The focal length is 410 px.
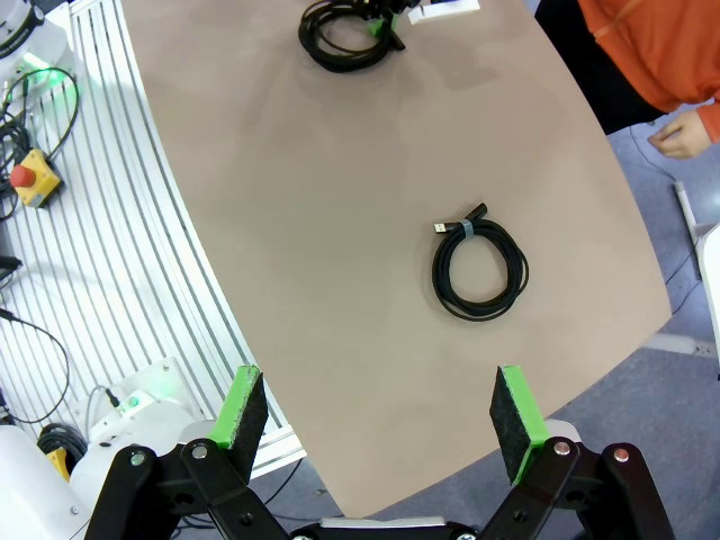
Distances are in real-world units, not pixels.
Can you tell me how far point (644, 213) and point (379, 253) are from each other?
1.604 meters

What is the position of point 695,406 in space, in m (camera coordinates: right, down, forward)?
(1.667, 0.648, 1.479)

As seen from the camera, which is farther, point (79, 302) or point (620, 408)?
point (620, 408)

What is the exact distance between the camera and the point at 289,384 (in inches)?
18.67

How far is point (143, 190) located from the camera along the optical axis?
0.604 metres

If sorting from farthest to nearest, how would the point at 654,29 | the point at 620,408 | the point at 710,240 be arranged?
the point at 620,408
the point at 710,240
the point at 654,29

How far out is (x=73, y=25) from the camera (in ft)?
1.961

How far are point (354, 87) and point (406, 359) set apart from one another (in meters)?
0.353

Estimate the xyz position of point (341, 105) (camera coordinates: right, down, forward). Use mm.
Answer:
(-27, -220, 493)

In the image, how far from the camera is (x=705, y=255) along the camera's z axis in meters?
0.567

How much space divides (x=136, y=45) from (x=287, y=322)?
1.520 feet

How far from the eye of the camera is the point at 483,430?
1.626ft

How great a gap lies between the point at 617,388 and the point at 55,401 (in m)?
1.857

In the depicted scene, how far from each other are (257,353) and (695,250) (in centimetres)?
204.2

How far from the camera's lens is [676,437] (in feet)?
4.799

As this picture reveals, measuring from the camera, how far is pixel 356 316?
1.592ft

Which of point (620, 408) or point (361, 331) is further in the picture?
point (620, 408)

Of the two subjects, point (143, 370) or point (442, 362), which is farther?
point (143, 370)

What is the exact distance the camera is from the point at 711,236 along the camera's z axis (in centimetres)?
56.9

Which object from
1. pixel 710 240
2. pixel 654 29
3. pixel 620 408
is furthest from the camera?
pixel 620 408

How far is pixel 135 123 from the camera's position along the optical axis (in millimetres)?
604

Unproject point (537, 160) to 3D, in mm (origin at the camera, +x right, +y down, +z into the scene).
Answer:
(242, -162, 517)

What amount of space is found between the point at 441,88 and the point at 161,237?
481 millimetres
